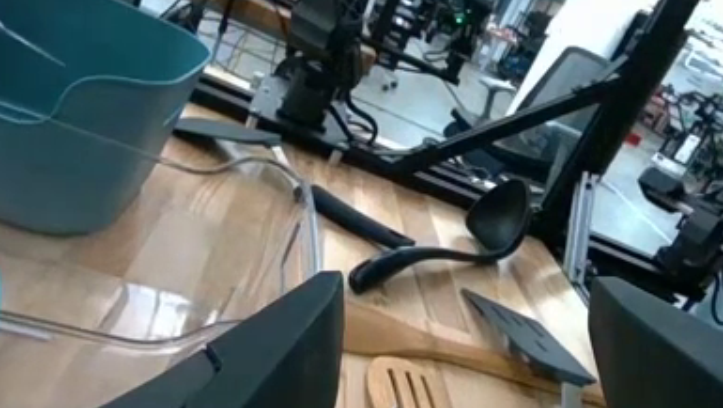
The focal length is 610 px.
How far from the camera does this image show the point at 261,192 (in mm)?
550

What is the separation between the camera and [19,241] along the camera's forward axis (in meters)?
0.376

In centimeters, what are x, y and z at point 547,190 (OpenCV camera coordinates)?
(25.9, -1.8, 82.8)

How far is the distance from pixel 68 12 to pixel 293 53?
280mm

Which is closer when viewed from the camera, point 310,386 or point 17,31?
point 310,386

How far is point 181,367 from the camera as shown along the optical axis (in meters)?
0.073

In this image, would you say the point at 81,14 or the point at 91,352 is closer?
the point at 91,352

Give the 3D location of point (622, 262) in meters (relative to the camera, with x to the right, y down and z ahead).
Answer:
(0.419, 0.093, 0.940)

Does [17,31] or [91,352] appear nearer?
[91,352]

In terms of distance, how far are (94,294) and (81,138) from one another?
0.092 m

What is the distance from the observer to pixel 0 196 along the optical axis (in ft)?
1.252

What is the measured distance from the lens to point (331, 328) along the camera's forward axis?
95 mm

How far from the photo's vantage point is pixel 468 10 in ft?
12.487

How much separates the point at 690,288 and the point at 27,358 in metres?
0.969

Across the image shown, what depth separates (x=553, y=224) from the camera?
0.830m

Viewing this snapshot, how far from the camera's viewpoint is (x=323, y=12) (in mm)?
679

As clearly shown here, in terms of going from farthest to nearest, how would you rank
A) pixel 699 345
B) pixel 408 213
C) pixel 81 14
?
pixel 408 213, pixel 81 14, pixel 699 345

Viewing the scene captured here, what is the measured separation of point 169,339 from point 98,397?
57 mm

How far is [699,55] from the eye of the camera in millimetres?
4262

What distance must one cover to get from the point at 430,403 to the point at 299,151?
1.493 feet

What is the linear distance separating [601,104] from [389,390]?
1.853 feet

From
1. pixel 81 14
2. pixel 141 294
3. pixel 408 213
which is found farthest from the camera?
pixel 408 213

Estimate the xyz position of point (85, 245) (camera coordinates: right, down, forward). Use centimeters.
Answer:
(-16.6, 2.5, 38.2)
